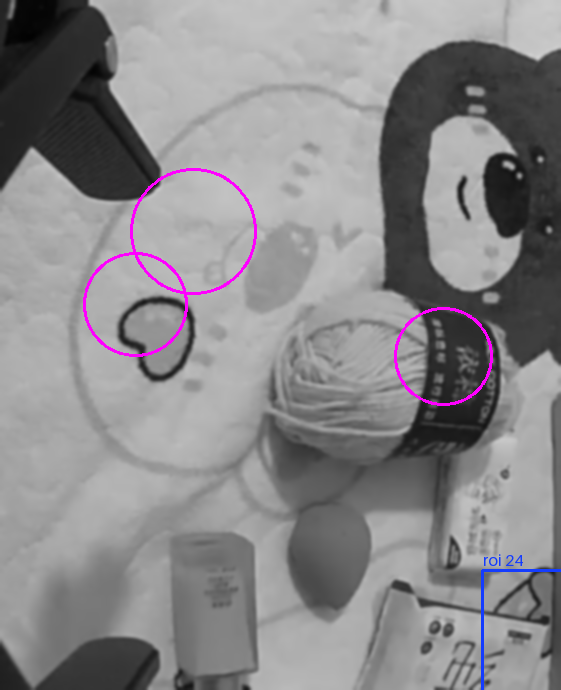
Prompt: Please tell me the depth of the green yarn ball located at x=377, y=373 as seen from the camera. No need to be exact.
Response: Around 12 in.

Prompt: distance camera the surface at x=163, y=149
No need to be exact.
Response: The depth is 13 in.

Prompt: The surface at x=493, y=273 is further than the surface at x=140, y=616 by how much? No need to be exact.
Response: I'd say 4 in.

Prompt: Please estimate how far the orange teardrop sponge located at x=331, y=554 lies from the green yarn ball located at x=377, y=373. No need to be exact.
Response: Best guess: 4 in.

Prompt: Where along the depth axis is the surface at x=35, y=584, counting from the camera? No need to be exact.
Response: The surface at x=35, y=584 sits about 11 in away.

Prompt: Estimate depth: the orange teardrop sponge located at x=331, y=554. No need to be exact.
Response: Approximately 12 in.

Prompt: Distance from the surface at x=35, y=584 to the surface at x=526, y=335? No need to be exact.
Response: Straight line: 12 in.

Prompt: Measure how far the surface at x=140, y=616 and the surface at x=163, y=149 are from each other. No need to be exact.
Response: Around 9 in, point to point.

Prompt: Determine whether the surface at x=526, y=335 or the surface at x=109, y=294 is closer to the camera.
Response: the surface at x=109, y=294

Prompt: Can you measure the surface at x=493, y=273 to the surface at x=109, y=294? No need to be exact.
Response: I get 9 in.

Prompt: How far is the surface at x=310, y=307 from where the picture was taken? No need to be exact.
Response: Roughly 14 in from the viewpoint.

